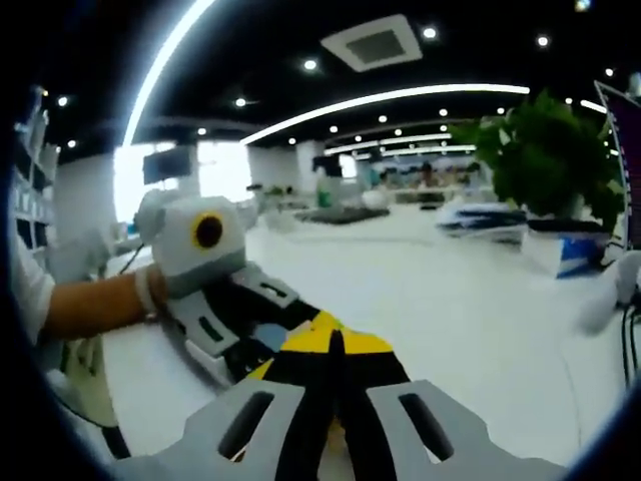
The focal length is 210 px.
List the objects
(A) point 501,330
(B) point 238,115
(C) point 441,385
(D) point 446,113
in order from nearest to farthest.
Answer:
(C) point 441,385, (A) point 501,330, (B) point 238,115, (D) point 446,113

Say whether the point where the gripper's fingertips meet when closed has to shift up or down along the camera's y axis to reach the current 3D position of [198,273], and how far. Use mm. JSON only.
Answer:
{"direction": "up", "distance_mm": 27}

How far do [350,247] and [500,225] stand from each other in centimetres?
34.8

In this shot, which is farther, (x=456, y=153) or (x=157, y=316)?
(x=456, y=153)

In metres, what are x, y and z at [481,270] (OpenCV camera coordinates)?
(0.196, 0.048, 0.228)

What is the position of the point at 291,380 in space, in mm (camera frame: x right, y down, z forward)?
(-14, 50, 59)

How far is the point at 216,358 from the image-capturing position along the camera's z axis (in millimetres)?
94

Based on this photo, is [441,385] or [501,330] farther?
[501,330]

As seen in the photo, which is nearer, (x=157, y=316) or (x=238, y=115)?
(x=157, y=316)

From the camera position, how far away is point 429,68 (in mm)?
2421

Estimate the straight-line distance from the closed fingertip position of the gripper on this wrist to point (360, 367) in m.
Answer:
0.057

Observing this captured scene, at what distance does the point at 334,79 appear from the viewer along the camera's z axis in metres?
2.941

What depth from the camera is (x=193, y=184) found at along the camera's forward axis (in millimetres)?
3829

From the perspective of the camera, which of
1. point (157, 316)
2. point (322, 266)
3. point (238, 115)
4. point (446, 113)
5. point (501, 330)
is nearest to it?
point (501, 330)

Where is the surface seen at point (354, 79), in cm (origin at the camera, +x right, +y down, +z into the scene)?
(37.7, -266.1, 296.6)

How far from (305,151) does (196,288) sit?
5.876 metres

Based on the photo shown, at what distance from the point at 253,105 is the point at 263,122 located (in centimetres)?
94.4

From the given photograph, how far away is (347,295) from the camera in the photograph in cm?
23.0

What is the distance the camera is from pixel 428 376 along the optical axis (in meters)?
0.102

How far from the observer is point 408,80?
2.890 meters

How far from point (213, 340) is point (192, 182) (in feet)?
16.008

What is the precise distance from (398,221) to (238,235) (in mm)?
539

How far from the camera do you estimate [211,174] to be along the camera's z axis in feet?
13.693

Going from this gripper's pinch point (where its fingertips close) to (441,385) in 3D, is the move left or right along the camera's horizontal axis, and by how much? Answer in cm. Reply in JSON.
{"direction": "right", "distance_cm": 5.5}

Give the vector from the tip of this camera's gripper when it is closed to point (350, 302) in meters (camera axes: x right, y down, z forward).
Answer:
(0.007, 0.016, 0.086)

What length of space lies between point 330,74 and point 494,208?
3479mm

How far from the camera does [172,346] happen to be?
0.137 m
